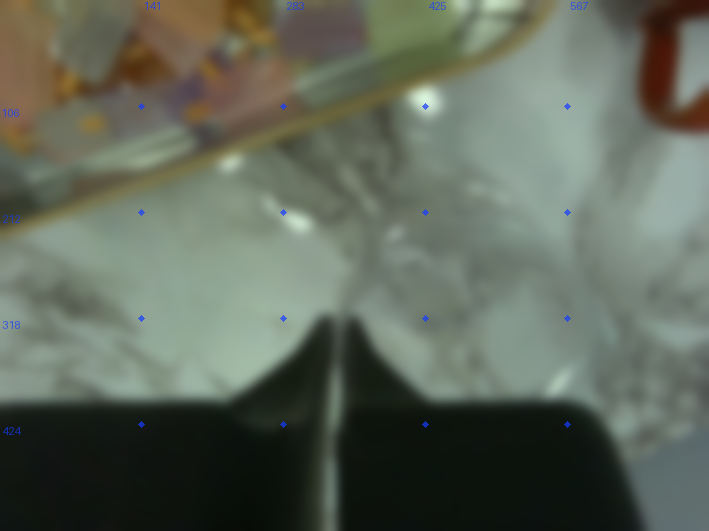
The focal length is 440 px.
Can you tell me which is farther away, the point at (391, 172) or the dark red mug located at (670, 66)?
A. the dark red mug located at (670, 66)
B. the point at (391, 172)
B. the point at (391, 172)
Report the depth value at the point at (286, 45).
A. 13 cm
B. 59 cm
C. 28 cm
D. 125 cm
A. 13 cm
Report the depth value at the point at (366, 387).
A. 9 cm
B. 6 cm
A. 9 cm
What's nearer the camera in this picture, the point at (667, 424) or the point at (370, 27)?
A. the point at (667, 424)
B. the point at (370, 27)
B. the point at (370, 27)
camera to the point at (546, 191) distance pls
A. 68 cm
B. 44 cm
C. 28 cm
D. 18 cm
D. 18 cm
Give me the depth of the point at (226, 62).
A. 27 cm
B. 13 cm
B. 13 cm
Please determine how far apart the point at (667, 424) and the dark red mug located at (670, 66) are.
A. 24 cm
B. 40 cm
A. 24 cm
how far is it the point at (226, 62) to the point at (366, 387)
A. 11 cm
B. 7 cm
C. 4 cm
A. 11 cm
